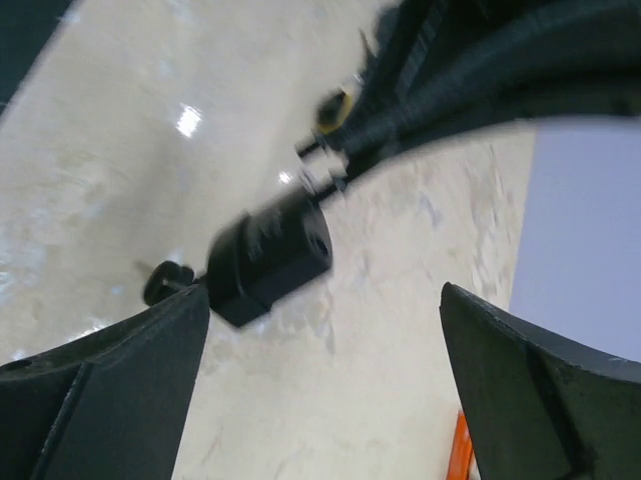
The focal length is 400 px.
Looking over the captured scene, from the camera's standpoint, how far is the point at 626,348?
0.543 metres

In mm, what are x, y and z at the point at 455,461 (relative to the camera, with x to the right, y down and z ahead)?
(178, 304, 549)

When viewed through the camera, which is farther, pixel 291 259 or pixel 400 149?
pixel 400 149

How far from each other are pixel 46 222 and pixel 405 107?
0.256m

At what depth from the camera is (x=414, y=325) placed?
517 millimetres

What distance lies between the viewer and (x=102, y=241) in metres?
0.293

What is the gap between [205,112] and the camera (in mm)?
348

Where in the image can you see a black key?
(167, 282)

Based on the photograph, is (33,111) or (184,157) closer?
(33,111)

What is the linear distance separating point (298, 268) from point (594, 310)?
0.617 metres

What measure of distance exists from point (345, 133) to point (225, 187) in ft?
0.672

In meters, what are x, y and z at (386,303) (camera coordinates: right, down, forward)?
(0.071, 0.071, 0.485)

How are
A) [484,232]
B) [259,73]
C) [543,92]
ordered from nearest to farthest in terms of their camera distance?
[543,92] → [259,73] → [484,232]

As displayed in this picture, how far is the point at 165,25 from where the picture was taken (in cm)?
32.8

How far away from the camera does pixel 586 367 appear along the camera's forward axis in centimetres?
7.1

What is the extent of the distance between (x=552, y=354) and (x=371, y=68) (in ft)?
0.485

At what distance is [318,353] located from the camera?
1.366 feet

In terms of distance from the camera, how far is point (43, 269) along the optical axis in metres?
0.269
